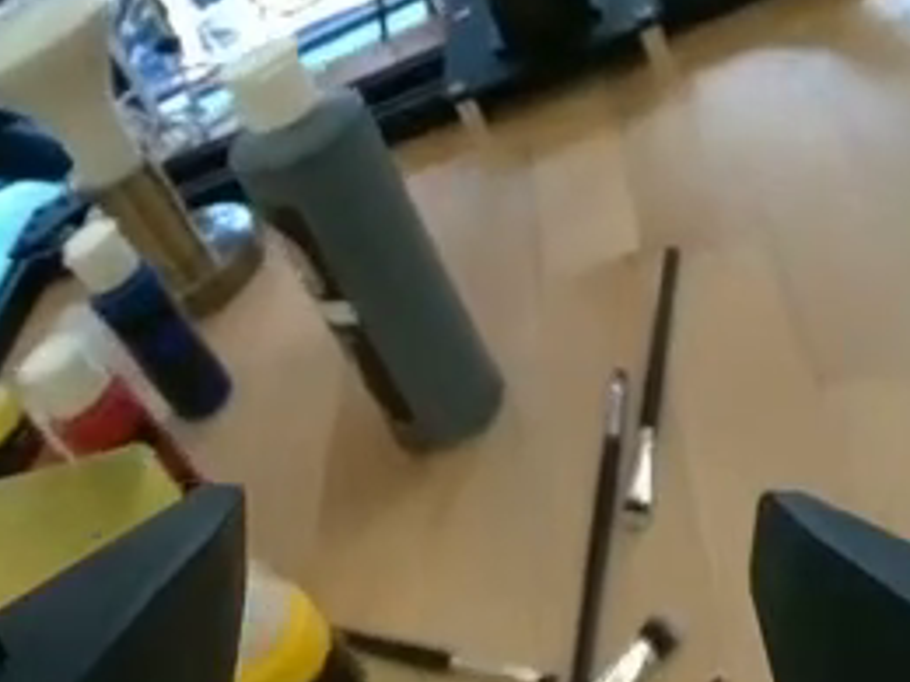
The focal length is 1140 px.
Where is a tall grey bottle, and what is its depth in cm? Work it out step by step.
Location: (306, 155)
Edge pixels: (306, 278), (414, 213)
Apparent size = √((414 - 306)² + (278 - 213)²) = 126 px
Physical size ≈ 4.4 cm
Distance from the camera = focal length × physical size / apparent size = 1140 × 4.4 / 126 = 39.8 cm
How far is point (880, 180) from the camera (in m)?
0.446
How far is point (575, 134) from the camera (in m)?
0.584
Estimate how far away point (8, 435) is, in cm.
46.7
